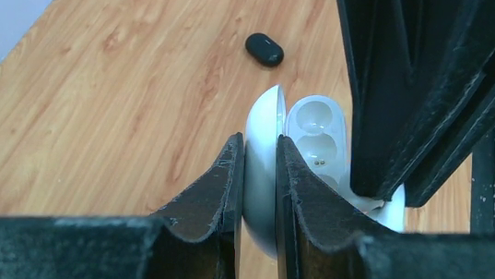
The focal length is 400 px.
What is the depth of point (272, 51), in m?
0.590
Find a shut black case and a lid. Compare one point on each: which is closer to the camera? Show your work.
Shut black case: at (265, 49), depth ≈ 59.2 cm
Lid: at (265, 114), depth ≈ 14.8 cm
Comparison: 14.8 < 59.2
Closer to the camera: lid
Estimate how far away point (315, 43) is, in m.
0.622
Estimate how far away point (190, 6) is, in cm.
67.8
